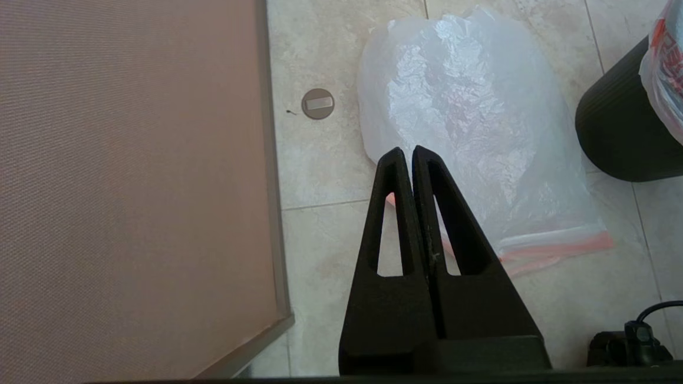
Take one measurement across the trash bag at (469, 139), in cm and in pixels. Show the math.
True size ≈ 41.9 cm
Edges: (430, 20), (514, 274)
Apparent size = sqrt((514 - 430)^2 + (274 - 20)^2) = 268 px
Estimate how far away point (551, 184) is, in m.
0.599
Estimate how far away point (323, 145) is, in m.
0.682
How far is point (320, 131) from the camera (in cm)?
68.8
